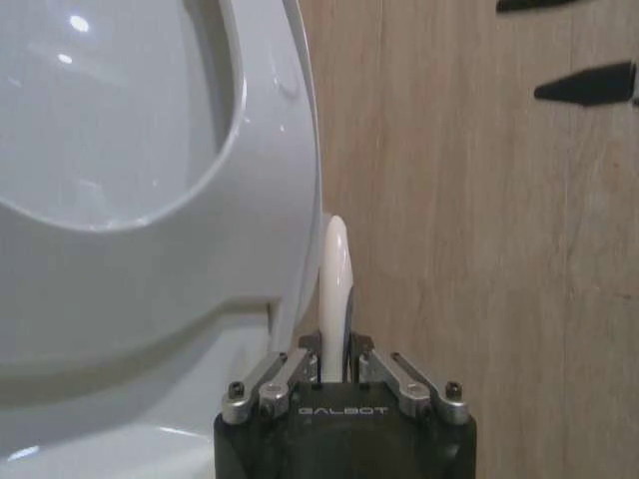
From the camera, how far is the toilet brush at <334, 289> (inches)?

~7.8 inches

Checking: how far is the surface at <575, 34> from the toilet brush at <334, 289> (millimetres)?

~492 millimetres

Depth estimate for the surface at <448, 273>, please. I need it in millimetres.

~534 millimetres

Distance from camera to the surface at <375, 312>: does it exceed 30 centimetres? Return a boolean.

true

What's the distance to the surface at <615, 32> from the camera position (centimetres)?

~42.5 centimetres

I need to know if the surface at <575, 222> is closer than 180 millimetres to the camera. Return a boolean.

false

